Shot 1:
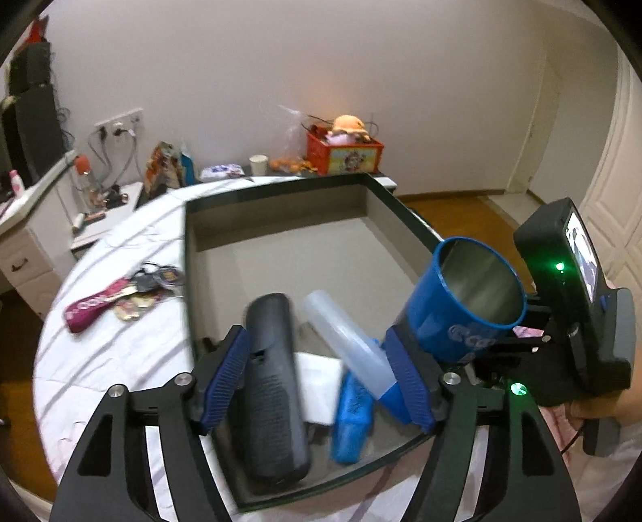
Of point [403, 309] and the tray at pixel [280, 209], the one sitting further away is the tray at pixel [280, 209].
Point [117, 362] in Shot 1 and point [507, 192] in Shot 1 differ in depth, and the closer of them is point [117, 362] in Shot 1.
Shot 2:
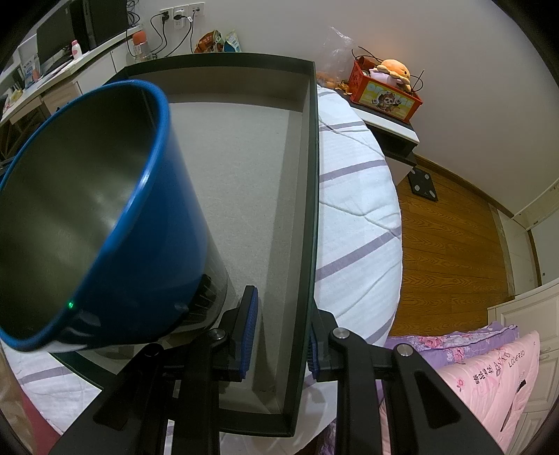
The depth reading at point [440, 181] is 1280 mm.
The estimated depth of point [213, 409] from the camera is 48 mm.
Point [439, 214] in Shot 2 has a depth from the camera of 1140 mm.
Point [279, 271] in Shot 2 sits 141 mm from the camera.
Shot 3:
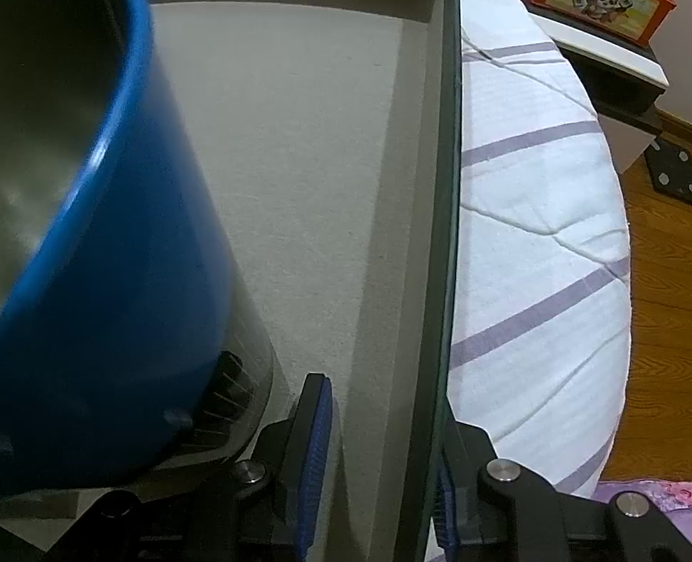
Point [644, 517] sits 58 mm from the camera.
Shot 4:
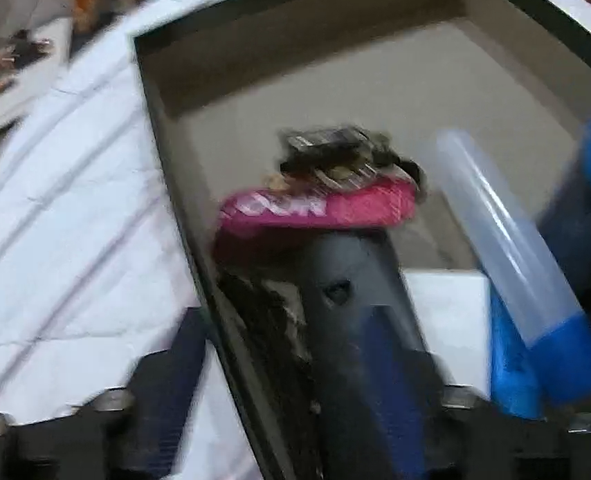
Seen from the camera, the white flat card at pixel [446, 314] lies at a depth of 158 mm.
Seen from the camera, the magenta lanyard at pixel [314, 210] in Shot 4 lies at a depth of 173 mm.
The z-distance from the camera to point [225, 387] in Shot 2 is 108 mm.
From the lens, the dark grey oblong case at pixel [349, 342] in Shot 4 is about 148 mm away.
